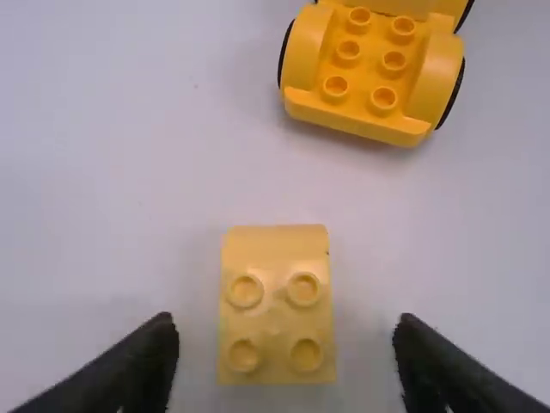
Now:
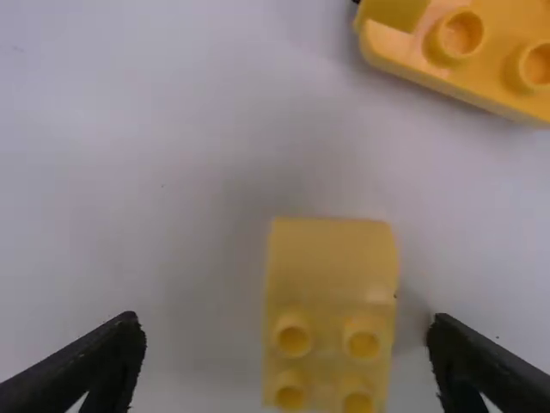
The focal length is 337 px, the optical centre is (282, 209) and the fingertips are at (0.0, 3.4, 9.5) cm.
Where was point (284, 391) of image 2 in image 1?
[238, 345]
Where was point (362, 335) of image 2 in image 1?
[304, 280]
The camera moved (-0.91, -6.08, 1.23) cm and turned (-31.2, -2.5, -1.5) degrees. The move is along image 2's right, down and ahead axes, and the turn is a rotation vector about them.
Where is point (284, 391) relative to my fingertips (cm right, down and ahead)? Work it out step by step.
In image 1: (238, 345)
Lens distortion: small
With the camera's turn undone = (238, 345) rotated by (31.2, 2.5, 1.5) degrees = (254, 153)
Disparity in y = 153 − 391 = -238 px
Pixels from centre = 153 − 209 = -56 px
Depth = (focal length × move down − pixels from centre × move ahead) / disparity = (337 × (-6.08) − (-56) × 1.23) / (-238) = (-2048.96 − (-68.88)) / (-238) = -1980.08 / (-238) = 8.3 cm
Right of the camera = (x − centre x) × depth / focal length = (284 − 282) × 8.3 / 337 = 0.0 cm
Down from the camera = (y − centre y) × depth / focal length = (391 − 209) × 8.3 / 337 = 4.5 cm
From the fingertips = (right, down, depth) − fingertips = (0.0, 4.5, 8.3) − (0.0, 3.4, 9.5) = (0.0, 1.1, -1.2) cm
Between the fingers? yes
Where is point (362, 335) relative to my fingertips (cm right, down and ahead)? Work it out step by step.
In image 1: (304, 280)
Lens distortion: small
With the camera's turn undone = (304, 280) rotated by (31.2, 2.5, 1.5) degrees = (321, 92)
Disparity in y = 92 − 335 = -243 px
Pixels from centre = 92 − 209 = -117 px
Depth = (focal length × move down − pixels from centre × move ahead) / disparity = (337 × (-6.08) − (-117) × 1.23) / (-243) = (-2048.96 − (-143.91)) / (-243) = -1905.05 / (-243) = 7.8 cm
Right of the camera = (x − centre x) × depth / focal length = (362 − 282) × 7.8 / 337 = 1.9 cm
Down from the camera = (y − centre y) × depth / focal length = (335 − 209) × 7.8 / 337 = 2.9 cm
From the fingertips = (right, down, depth) − fingertips = (1.9, 2.9, 7.8) − (0.0, 3.4, 9.5) = (1.9, -0.5, -1.7) cm
Between the fingers? maybe
